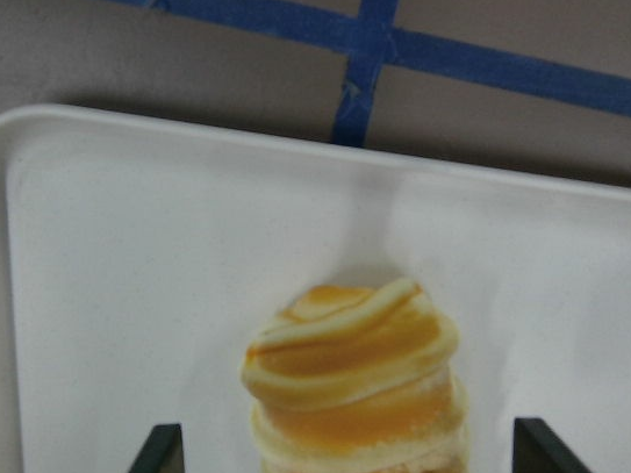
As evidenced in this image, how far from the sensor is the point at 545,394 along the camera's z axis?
0.19 metres

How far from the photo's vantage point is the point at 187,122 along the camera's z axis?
16.1 centimetres

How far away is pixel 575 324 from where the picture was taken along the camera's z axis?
176 mm

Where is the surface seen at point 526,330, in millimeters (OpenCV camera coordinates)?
(69, 31, 178)

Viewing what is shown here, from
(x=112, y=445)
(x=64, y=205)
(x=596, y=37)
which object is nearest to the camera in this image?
(x=596, y=37)

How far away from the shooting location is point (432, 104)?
15.6 cm

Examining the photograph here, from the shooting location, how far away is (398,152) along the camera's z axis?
162 mm

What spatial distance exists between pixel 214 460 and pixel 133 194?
0.343ft

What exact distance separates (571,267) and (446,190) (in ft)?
0.15

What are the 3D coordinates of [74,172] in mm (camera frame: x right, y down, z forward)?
(-74, -20, 165)

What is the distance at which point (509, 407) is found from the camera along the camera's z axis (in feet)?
0.62

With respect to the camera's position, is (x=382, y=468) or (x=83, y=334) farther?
(x=83, y=334)

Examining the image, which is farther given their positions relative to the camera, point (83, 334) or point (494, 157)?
point (83, 334)

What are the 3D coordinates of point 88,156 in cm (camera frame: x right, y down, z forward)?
(-6.9, -2.4, 16.3)

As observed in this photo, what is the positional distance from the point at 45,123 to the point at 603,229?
0.17 meters

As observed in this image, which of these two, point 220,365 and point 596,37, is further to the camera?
point 220,365

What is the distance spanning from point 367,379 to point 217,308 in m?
0.06

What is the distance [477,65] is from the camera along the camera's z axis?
152 millimetres

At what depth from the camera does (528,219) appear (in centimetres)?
16.4

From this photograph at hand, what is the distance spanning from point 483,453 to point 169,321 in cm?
12.1

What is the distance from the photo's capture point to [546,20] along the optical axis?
0.485 ft

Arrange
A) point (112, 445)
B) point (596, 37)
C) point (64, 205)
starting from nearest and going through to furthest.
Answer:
point (596, 37) < point (64, 205) < point (112, 445)

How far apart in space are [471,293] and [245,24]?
106 mm
